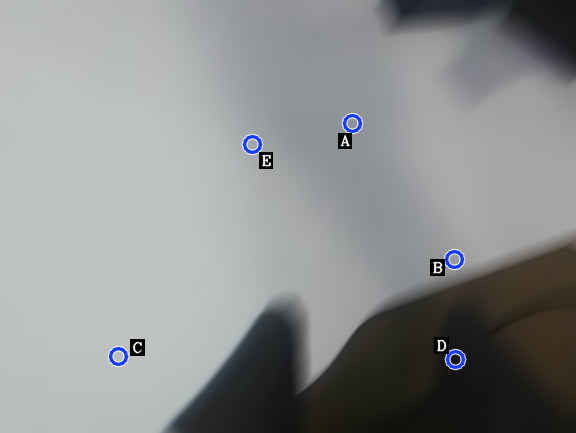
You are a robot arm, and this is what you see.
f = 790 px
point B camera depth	0.49 meters
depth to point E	0.48 meters
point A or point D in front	Point D
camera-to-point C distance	0.44 meters
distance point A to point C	0.19 meters
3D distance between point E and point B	0.14 meters
